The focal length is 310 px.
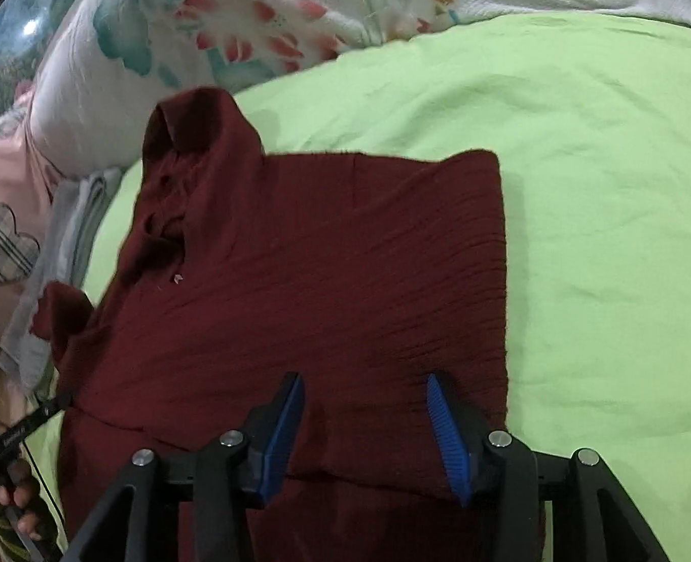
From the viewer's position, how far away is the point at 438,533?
8.5 centimetres

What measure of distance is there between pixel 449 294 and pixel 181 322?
7.31 inches

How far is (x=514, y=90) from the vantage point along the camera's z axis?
0.17 metres

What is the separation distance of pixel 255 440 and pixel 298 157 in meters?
0.22

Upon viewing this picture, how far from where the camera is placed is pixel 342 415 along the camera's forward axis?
0.13m

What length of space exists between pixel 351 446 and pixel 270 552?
0.07 meters

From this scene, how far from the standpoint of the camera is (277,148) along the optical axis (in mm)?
263

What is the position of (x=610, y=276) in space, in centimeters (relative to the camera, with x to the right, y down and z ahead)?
(11.2, -0.4, 9.8)

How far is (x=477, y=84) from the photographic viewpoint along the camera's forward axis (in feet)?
0.59

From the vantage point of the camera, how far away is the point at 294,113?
10.91 inches

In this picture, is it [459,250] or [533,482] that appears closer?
[533,482]

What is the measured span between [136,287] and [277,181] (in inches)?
7.36

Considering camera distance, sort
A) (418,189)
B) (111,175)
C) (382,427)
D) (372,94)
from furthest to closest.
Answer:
(111,175), (372,94), (418,189), (382,427)

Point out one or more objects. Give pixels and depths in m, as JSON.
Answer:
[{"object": "sweater", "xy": [318, 290], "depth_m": 0.167}]

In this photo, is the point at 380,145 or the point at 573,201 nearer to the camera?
the point at 573,201

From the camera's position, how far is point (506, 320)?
11.1 centimetres

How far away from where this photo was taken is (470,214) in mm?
132

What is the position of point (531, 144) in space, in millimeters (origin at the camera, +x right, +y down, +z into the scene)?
(108, -84, 149)
